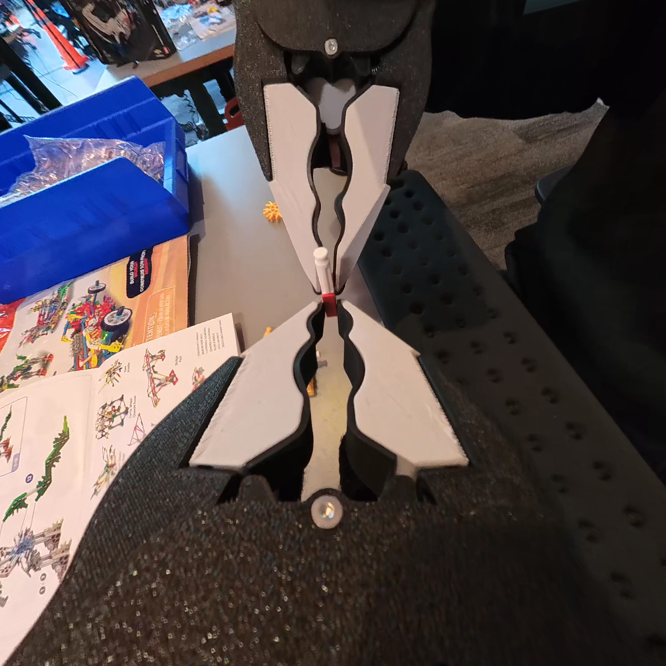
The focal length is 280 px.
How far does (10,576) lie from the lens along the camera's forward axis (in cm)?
20.1

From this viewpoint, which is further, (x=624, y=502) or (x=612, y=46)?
(x=612, y=46)

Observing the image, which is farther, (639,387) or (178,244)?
(178,244)

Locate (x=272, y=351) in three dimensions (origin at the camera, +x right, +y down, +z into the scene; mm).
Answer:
(-21, 6, 98)

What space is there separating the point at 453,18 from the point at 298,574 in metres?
0.312

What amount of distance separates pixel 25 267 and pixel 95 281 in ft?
0.265

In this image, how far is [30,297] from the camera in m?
0.362

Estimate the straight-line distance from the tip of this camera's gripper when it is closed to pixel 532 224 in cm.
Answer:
29.6

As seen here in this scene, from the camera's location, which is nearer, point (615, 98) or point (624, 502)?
point (624, 502)

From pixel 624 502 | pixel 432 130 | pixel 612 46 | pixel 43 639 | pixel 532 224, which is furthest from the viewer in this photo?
pixel 432 130

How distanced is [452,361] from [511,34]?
0.252m

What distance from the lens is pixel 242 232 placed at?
33.3 centimetres

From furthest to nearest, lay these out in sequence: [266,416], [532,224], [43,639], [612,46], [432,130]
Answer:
[432,130], [532,224], [612,46], [266,416], [43,639]

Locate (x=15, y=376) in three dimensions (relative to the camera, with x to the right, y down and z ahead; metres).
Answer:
(-0.331, 0.045, 0.291)

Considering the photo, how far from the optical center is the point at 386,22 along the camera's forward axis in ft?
0.393

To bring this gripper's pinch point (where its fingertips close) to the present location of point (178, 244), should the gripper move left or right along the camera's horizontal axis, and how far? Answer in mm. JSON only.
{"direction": "left", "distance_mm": 177}

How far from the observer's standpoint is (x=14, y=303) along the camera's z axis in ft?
1.188

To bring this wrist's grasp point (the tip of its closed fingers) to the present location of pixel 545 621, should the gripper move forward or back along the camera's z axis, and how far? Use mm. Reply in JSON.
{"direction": "back", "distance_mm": 112}

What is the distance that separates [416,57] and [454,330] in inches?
6.05

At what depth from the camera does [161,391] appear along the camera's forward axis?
0.233 m

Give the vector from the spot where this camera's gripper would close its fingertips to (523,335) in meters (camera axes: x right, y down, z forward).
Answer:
(0.130, 0.017, 0.039)

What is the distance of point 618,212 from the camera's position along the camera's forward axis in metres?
0.208

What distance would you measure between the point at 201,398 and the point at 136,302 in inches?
11.16

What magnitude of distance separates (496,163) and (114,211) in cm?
167.6

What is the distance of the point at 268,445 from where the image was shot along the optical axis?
67mm

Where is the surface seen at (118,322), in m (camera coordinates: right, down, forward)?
(-0.228, -0.011, 0.297)

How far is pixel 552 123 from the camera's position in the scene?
1444mm
